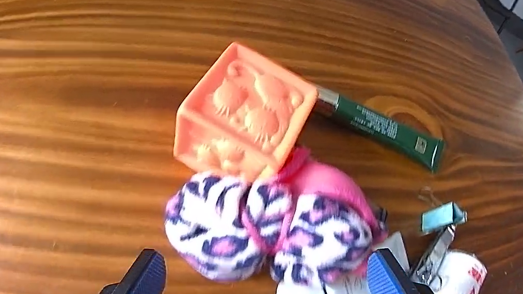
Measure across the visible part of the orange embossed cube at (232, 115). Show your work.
Physical size: about 5.3 cm
Edge pixels: (190, 91), (292, 150)
Apparent size = sqrt((292 - 190)^2 + (150 - 91)^2) = 118 px
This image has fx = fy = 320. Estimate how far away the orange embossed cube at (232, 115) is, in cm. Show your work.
Distance = focal length * physical size / apparent size = 320 * 5.3 / 118 = 14.4 cm
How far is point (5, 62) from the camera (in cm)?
16.2
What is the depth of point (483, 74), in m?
0.337
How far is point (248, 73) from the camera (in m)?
0.152
